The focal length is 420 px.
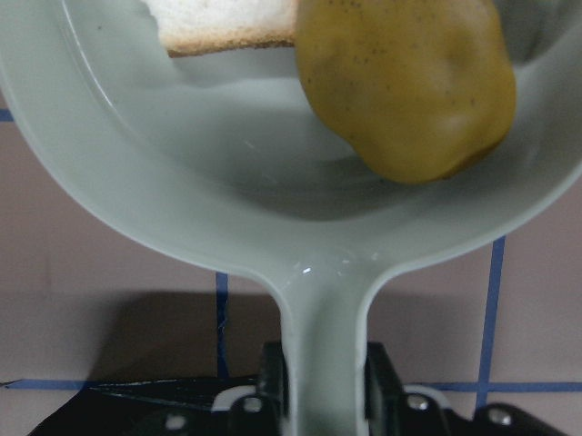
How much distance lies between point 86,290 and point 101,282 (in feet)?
0.050

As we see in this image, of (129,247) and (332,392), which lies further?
(129,247)

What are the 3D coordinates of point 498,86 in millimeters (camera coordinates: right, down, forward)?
(71, -45, 145)

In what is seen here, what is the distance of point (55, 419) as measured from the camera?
13.02 inches

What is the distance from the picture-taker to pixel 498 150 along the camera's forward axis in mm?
160

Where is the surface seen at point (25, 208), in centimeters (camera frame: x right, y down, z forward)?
(-22.7, -0.8, 35.7)

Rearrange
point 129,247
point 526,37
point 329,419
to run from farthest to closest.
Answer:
point 129,247 > point 526,37 > point 329,419

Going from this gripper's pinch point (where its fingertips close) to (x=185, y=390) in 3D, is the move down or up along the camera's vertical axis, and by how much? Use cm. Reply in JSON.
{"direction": "down", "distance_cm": 9.3}

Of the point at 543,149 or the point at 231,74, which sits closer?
the point at 543,149

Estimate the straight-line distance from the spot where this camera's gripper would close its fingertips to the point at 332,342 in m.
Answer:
0.030

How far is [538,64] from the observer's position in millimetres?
160

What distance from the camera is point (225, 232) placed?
157 millimetres

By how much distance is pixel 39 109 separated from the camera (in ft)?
0.449

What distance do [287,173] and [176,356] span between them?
262mm

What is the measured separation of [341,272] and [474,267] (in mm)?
267

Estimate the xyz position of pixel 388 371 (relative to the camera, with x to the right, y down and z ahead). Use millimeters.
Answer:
(31, 49, 136)

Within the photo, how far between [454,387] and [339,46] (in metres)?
0.347

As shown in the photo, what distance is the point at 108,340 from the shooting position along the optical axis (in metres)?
0.378

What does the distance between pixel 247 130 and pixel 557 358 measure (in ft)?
1.209

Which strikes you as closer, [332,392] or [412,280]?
[332,392]

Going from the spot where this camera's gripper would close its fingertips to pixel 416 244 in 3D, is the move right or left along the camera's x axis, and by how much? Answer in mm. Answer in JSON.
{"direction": "right", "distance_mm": 30}

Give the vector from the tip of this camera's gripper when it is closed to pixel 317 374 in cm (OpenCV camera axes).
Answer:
(-0.4, -0.8, -2.7)

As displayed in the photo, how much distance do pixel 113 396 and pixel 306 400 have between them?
11.80 inches

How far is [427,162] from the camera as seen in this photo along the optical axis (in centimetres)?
15.2

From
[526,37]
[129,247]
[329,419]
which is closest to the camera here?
[329,419]

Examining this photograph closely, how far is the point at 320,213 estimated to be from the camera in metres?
0.175

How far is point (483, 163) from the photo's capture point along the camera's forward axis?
0.162 meters
